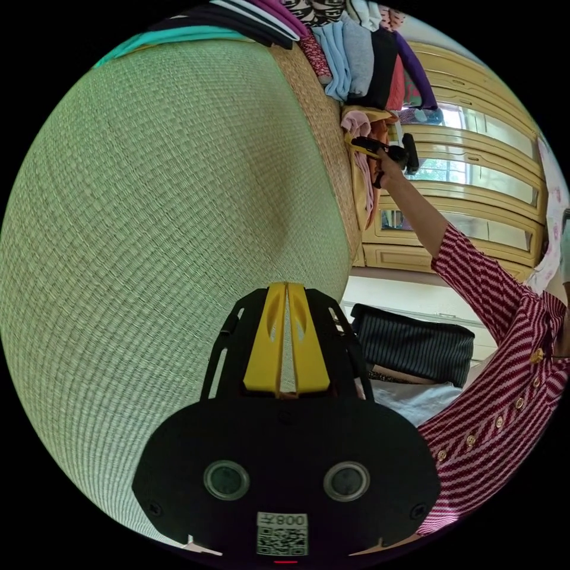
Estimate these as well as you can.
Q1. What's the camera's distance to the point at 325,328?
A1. 8.6 cm

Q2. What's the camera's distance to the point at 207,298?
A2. 13.5 cm

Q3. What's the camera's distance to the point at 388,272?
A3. 142.9 cm

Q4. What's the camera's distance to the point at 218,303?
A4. 14.4 cm

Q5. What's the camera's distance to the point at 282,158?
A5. 17.9 cm

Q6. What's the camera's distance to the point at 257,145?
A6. 14.4 cm

